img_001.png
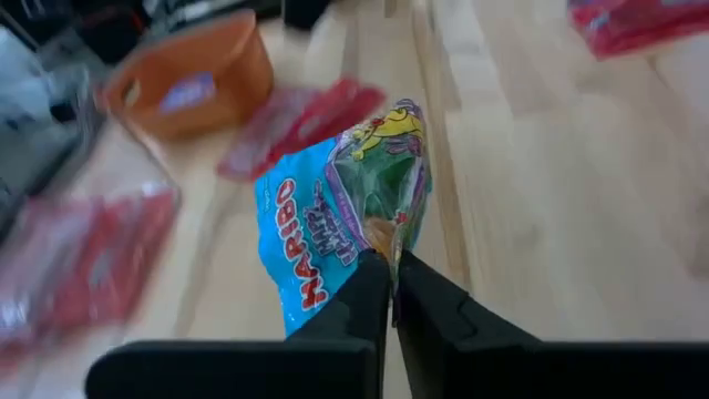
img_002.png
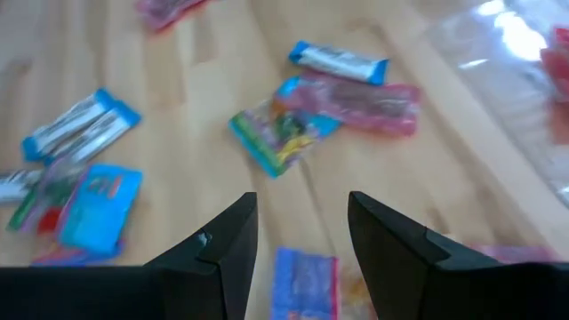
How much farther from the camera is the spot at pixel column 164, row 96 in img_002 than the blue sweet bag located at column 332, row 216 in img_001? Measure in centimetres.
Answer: 18.0 centimetres.
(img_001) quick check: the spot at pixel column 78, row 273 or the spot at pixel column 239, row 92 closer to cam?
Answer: The spot at pixel column 78, row 273.
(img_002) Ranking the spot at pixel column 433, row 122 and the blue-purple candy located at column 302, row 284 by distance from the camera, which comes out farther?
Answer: The spot at pixel column 433, row 122.
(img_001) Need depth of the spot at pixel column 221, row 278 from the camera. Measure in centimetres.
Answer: Around 22.7 centimetres.
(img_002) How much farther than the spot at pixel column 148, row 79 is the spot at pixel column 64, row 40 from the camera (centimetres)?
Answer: Around 4.7 centimetres.
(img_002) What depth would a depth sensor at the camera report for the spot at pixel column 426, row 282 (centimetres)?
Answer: Around 6.2 centimetres.
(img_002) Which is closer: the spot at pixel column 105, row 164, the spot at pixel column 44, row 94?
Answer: The spot at pixel column 105, row 164.
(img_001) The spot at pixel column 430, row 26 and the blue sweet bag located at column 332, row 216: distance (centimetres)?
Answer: Around 30.0 centimetres.
